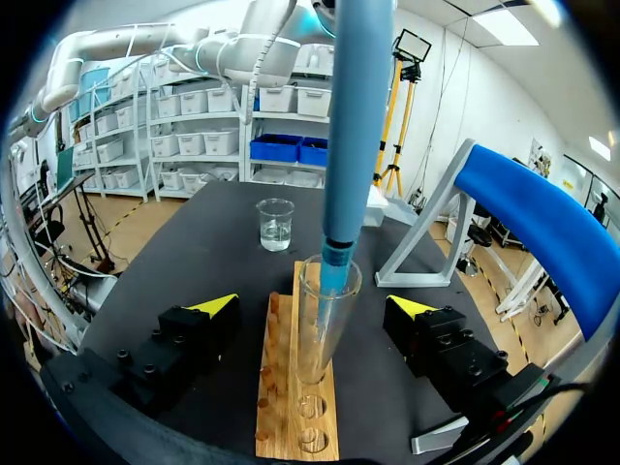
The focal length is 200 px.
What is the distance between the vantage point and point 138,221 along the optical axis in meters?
1.552

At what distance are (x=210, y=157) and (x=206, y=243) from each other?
1649mm

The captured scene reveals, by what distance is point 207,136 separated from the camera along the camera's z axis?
1565 mm

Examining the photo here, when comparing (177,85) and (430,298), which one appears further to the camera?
(177,85)

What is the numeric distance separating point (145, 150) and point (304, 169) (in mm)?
2120

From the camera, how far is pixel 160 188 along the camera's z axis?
1.982 metres

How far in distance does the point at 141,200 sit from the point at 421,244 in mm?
2872

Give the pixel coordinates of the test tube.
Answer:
[319, 329]

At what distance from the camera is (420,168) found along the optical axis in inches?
88.26

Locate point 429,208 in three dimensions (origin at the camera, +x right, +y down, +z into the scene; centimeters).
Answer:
(16.5, -2.5, 25.9)

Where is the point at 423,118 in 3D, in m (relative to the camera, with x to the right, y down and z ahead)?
(1.285, -1.262, 1.903)

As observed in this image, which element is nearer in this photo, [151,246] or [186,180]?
[151,246]

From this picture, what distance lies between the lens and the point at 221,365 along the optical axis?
186 millimetres

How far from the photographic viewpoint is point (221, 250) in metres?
0.362

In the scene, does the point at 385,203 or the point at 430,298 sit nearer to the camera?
the point at 430,298

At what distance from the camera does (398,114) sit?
187.6 centimetres

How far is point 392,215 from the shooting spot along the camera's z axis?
1.645ft

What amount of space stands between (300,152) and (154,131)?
1937mm
